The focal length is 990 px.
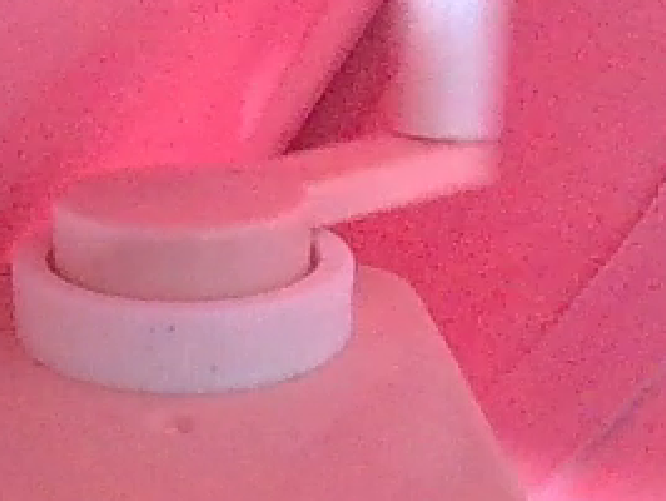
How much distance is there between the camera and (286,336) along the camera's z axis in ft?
0.29

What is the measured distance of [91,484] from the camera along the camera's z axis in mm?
72

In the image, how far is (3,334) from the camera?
0.09 meters

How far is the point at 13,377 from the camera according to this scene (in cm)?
8.6

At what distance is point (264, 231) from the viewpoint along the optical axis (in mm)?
88

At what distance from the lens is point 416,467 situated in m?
0.08

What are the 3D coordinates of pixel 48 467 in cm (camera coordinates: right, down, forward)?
(-2.2, 1.7, 7.4)

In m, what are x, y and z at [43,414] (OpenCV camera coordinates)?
(-0.024, 0.014, 0.080)

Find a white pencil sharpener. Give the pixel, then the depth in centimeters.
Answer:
(158,472), 7.4 centimeters

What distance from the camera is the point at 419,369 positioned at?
93mm

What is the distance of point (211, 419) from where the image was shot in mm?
82
